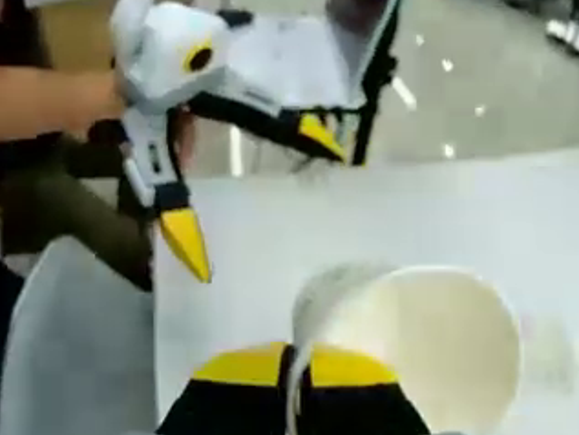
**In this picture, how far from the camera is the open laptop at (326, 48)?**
Roughly 65.7 centimetres

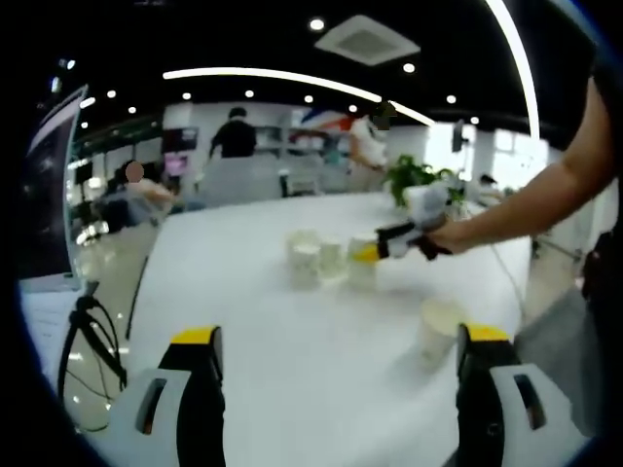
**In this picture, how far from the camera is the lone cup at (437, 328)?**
Roughly 21.3 centimetres

